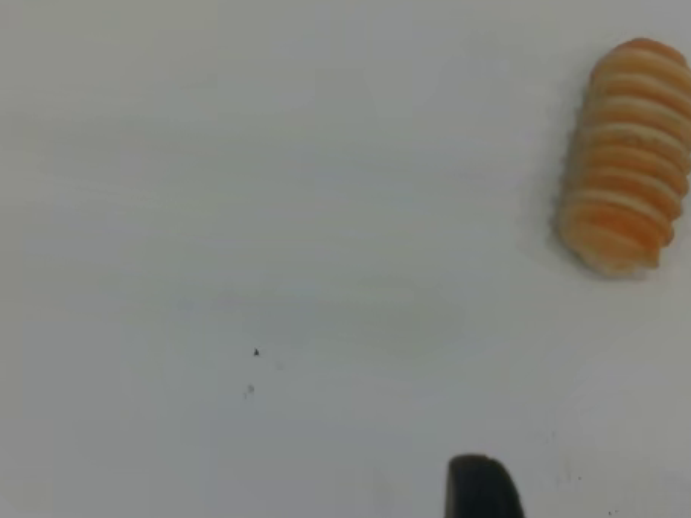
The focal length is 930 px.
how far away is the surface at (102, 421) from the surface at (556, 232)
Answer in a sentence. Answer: My estimate is 10in.
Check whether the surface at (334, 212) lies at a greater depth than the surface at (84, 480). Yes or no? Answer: yes
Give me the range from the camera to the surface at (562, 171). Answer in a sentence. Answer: That's 21in.
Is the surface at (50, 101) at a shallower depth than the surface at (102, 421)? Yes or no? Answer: no
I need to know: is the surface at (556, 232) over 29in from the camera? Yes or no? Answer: no
